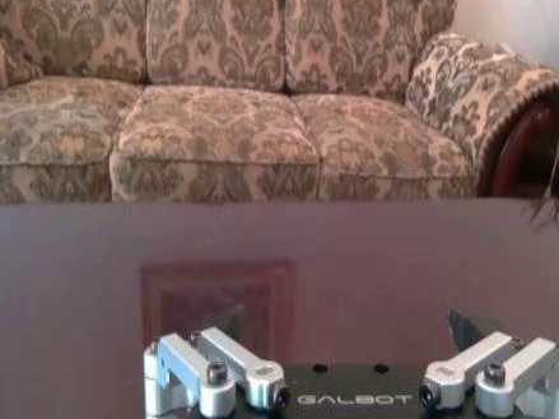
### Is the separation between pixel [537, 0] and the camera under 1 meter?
No.

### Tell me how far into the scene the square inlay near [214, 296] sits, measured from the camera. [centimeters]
58.9

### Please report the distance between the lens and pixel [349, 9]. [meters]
1.662

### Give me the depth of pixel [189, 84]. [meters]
1.641

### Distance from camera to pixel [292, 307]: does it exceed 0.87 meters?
No.

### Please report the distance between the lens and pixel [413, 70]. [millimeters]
1753

